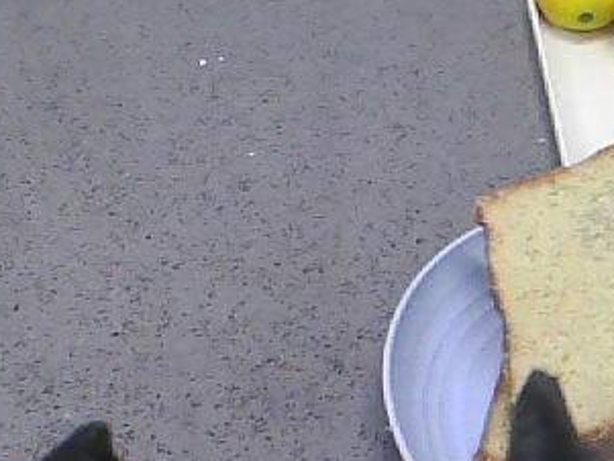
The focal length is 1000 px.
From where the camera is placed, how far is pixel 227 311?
428mm

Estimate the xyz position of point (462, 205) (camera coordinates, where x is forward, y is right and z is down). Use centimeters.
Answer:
(48.3, 7.5, -1.2)

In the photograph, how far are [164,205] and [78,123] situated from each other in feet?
0.30

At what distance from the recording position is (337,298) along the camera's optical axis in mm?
432

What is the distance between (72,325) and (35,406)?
0.05 metres

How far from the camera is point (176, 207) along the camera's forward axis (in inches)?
19.19

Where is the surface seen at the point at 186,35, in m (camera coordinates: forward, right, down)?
(0.626, -0.074, -0.120)

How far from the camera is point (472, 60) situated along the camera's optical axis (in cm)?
59.3

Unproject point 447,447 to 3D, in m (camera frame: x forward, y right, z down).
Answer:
(0.356, 0.051, 0.078)

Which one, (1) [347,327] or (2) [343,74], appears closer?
(1) [347,327]

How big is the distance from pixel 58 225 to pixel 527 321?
24.3 cm

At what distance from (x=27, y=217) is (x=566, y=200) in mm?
262

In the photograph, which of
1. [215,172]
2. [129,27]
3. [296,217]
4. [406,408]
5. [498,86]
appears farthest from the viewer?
[129,27]

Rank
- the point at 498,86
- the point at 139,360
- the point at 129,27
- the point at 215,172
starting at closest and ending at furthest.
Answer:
the point at 139,360
the point at 215,172
the point at 498,86
the point at 129,27

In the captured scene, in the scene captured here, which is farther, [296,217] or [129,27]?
[129,27]

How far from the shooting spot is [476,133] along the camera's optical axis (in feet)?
1.75

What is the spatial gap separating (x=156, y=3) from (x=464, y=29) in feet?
0.66

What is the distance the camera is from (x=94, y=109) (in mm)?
560

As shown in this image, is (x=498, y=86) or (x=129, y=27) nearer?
(x=498, y=86)

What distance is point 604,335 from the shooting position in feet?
1.03

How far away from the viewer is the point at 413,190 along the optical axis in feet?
1.62

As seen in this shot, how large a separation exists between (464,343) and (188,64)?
28.1cm

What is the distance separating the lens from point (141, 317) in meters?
0.43
